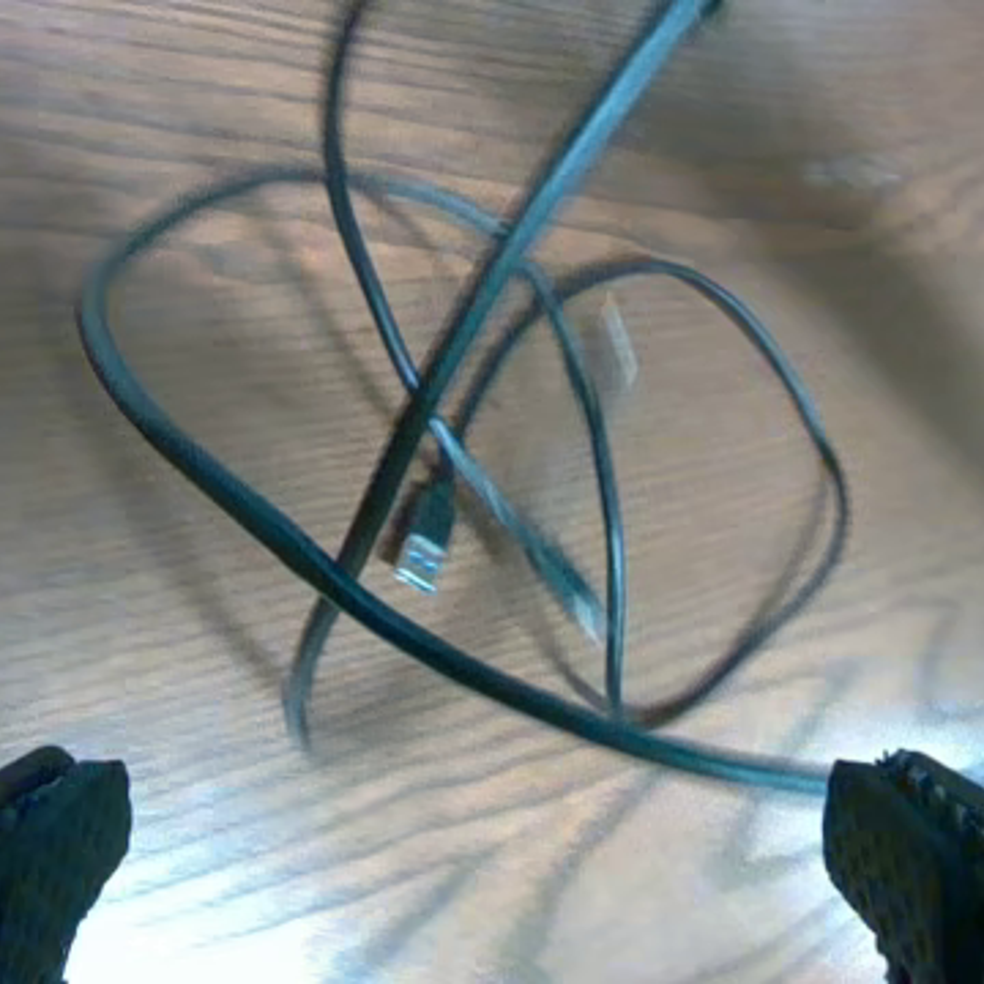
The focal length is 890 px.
Query: Are my finger tips less than 40 centimeters off from the small plug near (430, 523)?
Result: yep
